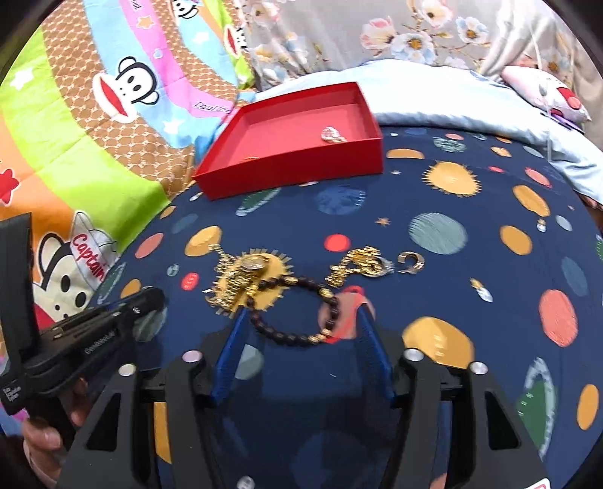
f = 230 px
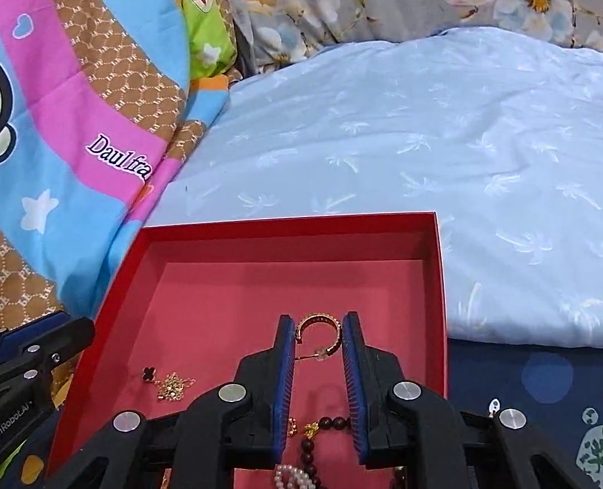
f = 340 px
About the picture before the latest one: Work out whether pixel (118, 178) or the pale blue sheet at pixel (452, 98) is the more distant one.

pale blue sheet at pixel (452, 98)

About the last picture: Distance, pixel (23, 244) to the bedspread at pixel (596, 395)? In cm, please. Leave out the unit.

56.8

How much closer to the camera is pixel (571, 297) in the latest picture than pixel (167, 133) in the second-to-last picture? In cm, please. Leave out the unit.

24.5

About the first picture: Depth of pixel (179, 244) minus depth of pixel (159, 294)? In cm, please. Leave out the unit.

7.2

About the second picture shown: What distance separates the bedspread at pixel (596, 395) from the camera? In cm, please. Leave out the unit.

15.7

